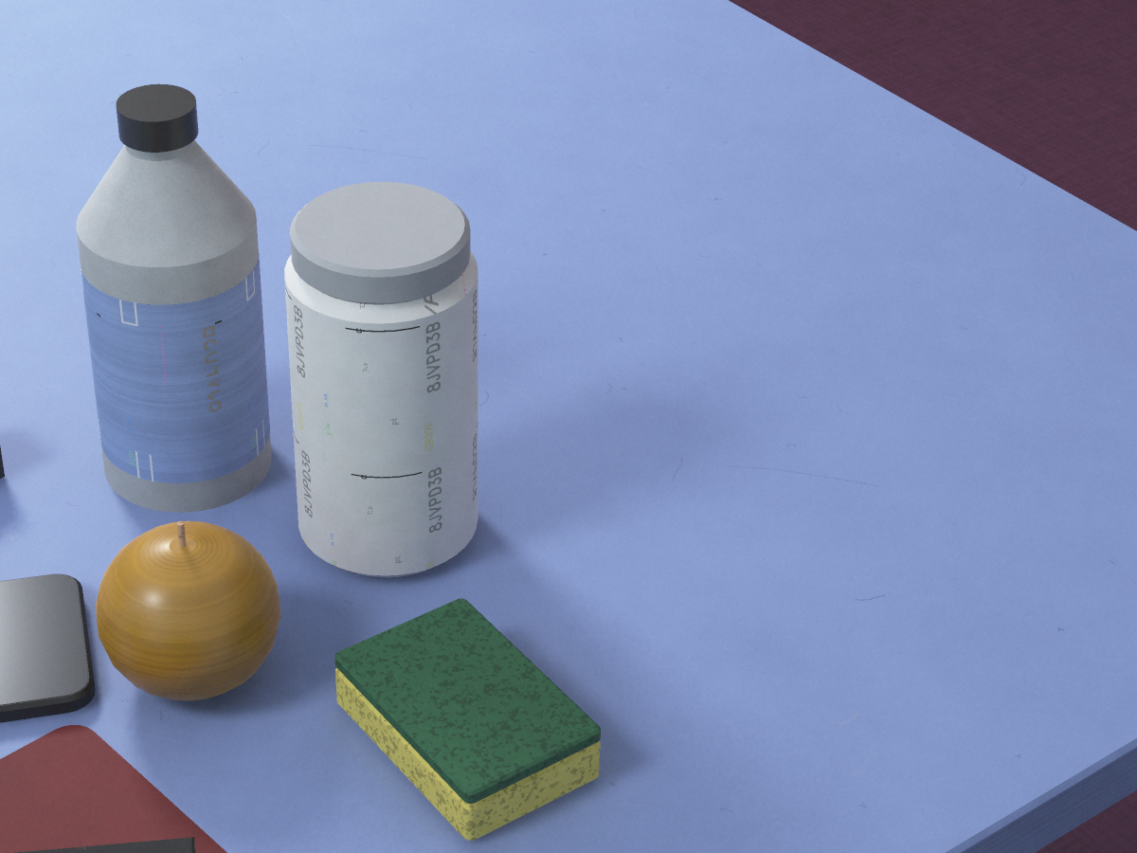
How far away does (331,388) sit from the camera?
87.2 cm

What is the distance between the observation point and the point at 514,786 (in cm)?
81.1

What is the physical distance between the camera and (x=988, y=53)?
2.869 meters

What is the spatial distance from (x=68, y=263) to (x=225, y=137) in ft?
0.450

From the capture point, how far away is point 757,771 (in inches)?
33.27

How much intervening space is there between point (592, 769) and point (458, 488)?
13.6cm

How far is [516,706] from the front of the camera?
833 millimetres

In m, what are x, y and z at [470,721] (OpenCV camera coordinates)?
(-0.034, 0.104, 0.827)

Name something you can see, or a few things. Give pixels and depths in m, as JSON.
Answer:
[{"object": "bottle", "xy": [174, 315], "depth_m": 0.903}]

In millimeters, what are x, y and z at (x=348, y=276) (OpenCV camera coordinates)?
(-79, -54, 844)

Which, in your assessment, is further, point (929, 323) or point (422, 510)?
point (929, 323)

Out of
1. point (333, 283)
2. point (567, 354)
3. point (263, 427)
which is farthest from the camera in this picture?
point (567, 354)

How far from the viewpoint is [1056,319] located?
1091 mm

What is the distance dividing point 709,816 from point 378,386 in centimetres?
19.8

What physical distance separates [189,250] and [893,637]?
0.308 metres

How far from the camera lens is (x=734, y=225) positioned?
3.782 ft

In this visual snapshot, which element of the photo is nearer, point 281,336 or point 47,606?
point 47,606

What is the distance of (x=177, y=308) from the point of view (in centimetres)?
90.1
